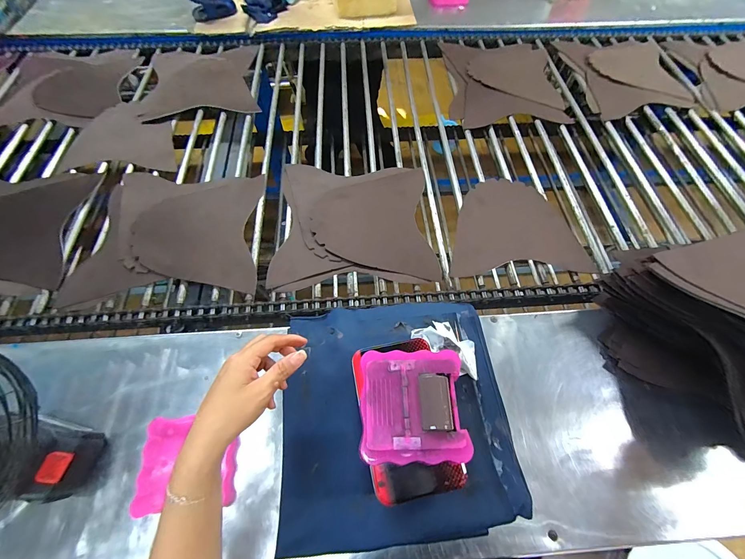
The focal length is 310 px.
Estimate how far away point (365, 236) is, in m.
0.593
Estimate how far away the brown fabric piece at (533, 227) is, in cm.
59.9
